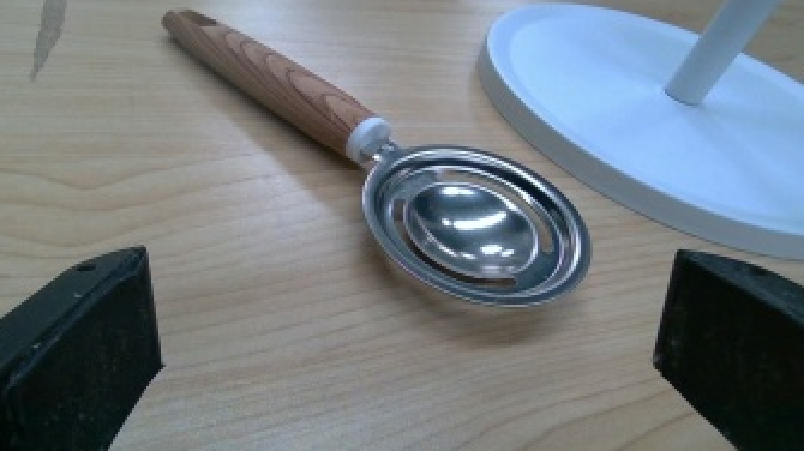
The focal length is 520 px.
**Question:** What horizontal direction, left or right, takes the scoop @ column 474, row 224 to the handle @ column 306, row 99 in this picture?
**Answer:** left

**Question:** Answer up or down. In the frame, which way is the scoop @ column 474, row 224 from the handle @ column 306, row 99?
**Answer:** down

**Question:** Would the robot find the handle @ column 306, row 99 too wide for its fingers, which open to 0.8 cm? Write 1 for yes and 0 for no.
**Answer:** 1

